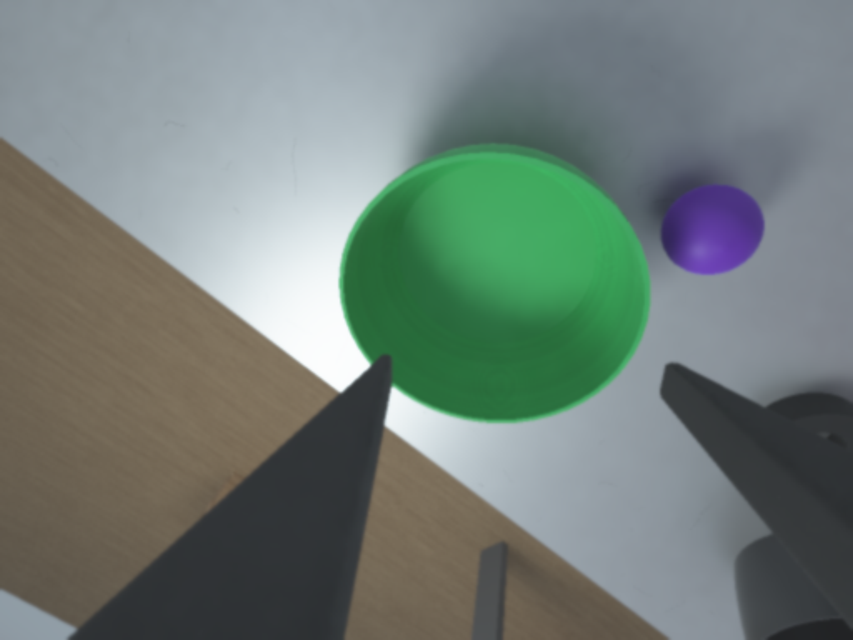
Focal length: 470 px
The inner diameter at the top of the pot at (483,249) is 144 millimetres.
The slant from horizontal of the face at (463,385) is 80 degrees.
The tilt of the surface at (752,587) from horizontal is 82 degrees.
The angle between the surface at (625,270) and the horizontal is 76 degrees.
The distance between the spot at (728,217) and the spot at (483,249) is 119 millimetres.
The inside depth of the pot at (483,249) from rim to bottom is 56 millimetres.
